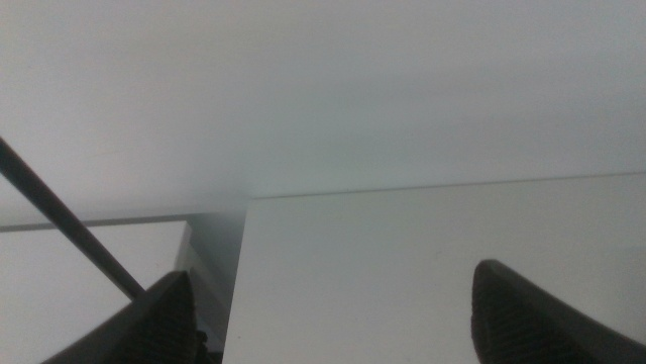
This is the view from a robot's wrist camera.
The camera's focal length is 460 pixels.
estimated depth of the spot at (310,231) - 70.2 centimeters
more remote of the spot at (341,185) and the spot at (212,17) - The spot at (341,185)
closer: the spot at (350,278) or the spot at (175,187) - The spot at (350,278)
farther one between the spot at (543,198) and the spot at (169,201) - The spot at (169,201)
